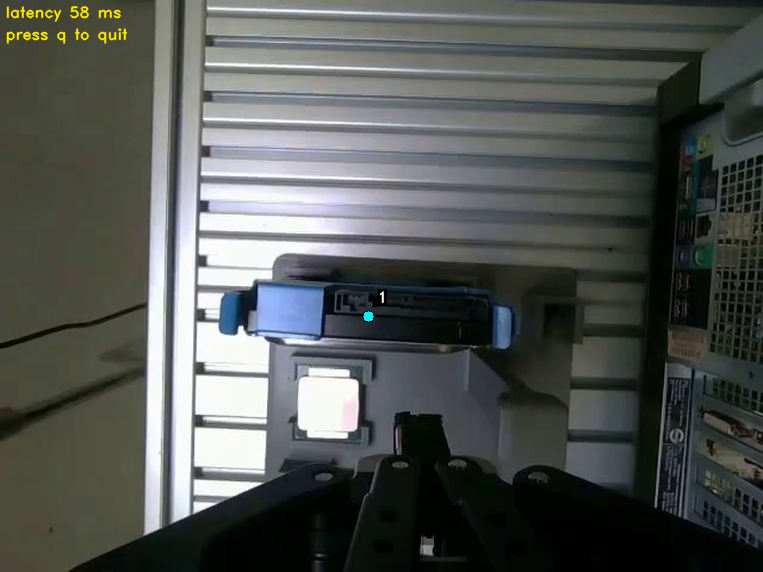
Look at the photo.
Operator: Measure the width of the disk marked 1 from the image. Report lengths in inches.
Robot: about 1.0 inches
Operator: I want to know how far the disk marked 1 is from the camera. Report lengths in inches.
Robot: about 7.3 inches
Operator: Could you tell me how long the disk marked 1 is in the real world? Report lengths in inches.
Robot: about 4.3 inches
